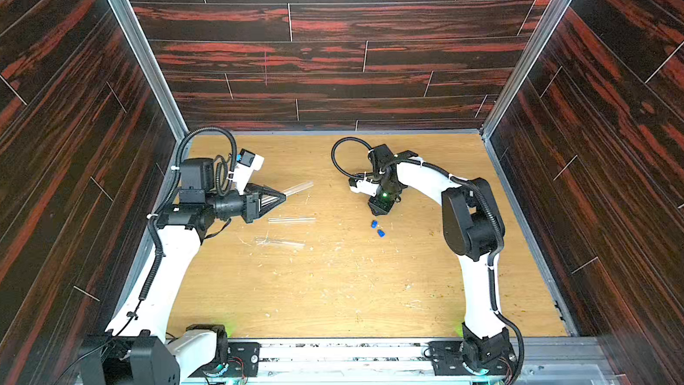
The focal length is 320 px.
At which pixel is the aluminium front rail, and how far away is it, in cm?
(305, 366), 75.1 cm
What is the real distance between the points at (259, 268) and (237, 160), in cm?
38.2
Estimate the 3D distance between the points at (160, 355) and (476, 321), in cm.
57.8
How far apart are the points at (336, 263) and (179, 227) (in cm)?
49.9
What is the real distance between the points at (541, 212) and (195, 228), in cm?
97.2
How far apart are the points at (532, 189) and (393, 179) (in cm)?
53.3
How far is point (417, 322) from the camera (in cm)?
80.5
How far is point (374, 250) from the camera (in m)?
0.923
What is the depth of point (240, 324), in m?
0.803
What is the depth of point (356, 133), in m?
1.251
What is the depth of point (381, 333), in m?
0.792
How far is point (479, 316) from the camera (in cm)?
63.1
